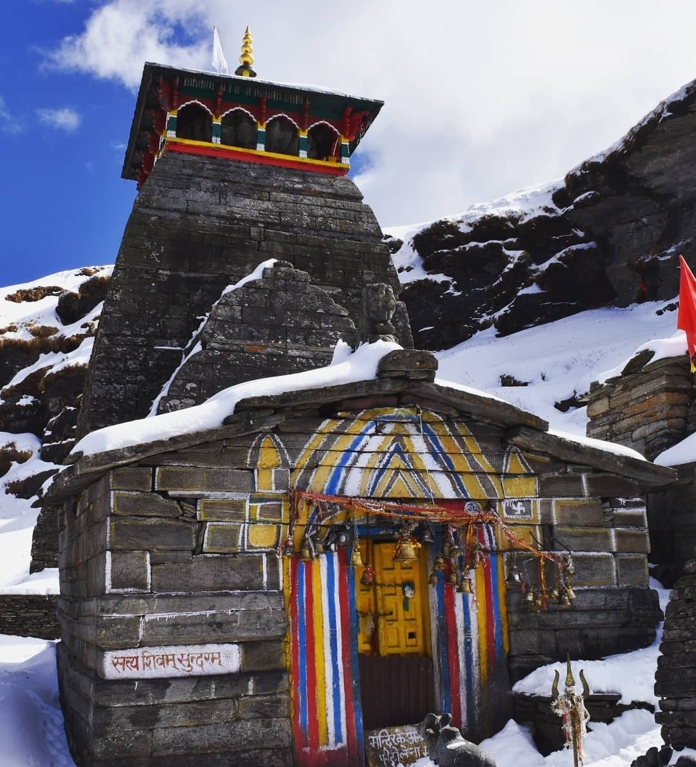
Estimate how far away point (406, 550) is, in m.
7.781
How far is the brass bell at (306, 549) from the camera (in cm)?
752.0
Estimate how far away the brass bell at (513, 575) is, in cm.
809.8
